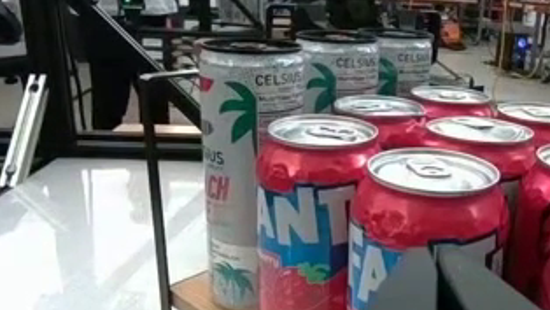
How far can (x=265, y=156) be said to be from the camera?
0.27m

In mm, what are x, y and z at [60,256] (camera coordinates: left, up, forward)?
(185, -91, 536)

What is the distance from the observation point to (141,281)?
0.49 meters

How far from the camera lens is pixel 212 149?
0.32 m

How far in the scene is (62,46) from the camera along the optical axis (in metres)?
0.78

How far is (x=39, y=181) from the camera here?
72.9 centimetres

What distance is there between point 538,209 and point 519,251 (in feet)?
0.08

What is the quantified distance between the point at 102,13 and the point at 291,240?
569mm

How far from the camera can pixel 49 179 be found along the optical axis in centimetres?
73.5

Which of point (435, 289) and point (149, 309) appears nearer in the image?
point (435, 289)

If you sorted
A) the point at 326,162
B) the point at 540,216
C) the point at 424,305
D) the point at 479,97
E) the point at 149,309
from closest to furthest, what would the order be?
the point at 424,305 < the point at 540,216 < the point at 326,162 < the point at 479,97 < the point at 149,309

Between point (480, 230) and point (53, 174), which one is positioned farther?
point (53, 174)

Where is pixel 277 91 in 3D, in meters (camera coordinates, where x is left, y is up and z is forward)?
(-0.003, 0.033, 0.306)

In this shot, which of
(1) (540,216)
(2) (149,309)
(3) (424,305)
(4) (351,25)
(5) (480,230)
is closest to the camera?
(3) (424,305)

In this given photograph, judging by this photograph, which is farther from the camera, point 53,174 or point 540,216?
point 53,174

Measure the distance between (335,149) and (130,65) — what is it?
0.56 meters

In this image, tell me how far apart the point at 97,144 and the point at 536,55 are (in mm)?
4826

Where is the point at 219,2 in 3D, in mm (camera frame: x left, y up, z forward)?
(197, 585, 2314)

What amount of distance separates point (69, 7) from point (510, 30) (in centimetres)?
463.1

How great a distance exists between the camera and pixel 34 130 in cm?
74.9

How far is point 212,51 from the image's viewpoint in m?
0.31

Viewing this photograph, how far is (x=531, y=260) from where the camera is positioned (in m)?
0.23
